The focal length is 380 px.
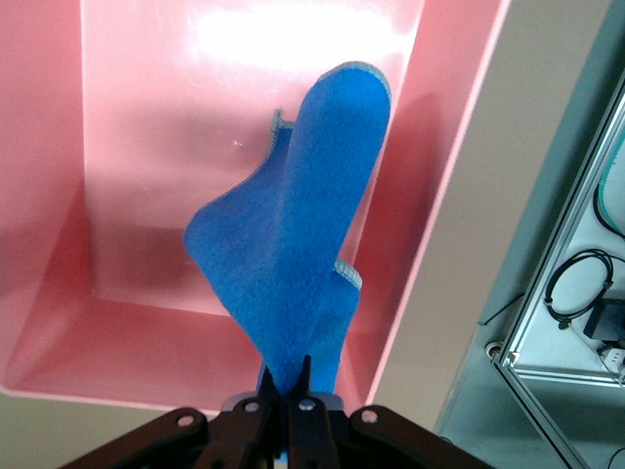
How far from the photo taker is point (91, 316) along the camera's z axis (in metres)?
0.30

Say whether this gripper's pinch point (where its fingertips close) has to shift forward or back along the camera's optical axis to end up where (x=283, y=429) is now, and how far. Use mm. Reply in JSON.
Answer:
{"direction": "back", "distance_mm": 34}

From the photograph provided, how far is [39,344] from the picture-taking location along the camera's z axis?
260 millimetres

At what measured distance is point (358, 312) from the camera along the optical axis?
0.30 m

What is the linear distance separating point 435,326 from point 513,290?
3.284 ft

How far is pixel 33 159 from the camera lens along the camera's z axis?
22.7cm

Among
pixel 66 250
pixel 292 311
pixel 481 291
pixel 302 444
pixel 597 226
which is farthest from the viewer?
pixel 597 226

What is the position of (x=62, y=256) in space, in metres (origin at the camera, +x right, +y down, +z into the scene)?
(-0.186, 0.015, 0.275)

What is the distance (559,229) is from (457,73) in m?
1.08

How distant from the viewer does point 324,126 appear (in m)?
0.14

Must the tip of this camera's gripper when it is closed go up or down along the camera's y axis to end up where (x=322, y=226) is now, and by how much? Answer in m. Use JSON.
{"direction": "up", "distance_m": 0.063}

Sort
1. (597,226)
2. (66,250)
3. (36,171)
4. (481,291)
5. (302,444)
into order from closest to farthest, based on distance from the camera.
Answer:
1. (302,444)
2. (36,171)
3. (66,250)
4. (481,291)
5. (597,226)

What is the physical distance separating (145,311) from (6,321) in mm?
103

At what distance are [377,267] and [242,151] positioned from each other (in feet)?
0.43

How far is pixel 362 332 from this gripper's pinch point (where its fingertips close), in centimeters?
12.8

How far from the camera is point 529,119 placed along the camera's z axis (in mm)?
289

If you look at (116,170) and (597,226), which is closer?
(116,170)

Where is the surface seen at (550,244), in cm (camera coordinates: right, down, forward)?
(69.5, 2.6, 110.8)

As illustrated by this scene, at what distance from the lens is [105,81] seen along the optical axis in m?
0.26

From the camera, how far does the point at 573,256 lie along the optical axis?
109.0 cm

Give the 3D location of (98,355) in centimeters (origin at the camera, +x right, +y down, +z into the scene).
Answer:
(-15.8, 8.7, 27.3)

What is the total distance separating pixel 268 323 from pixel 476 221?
247mm

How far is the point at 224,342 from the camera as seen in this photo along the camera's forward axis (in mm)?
309

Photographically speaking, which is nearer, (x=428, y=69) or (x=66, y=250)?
(x=428, y=69)

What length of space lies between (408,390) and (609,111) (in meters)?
1.02

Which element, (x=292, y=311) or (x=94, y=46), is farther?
(x=94, y=46)

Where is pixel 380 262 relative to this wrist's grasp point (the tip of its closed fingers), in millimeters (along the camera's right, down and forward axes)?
(57, -41, 105)
